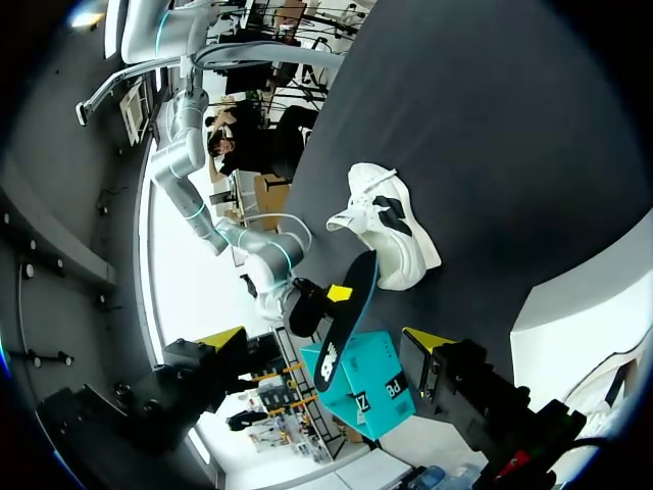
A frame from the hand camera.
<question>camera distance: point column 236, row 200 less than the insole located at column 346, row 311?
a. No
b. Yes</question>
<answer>a. No</answer>
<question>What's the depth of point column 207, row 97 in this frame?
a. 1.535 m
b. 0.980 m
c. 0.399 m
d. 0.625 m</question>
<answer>d. 0.625 m</answer>
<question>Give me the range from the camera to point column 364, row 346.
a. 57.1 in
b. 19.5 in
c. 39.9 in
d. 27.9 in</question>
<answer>b. 19.5 in</answer>
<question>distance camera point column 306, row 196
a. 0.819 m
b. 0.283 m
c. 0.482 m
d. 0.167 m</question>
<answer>a. 0.819 m</answer>
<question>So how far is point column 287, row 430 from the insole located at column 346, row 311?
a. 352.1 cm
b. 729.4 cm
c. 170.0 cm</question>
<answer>a. 352.1 cm</answer>
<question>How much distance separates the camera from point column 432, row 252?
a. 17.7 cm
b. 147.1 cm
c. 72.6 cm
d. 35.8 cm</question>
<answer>d. 35.8 cm</answer>
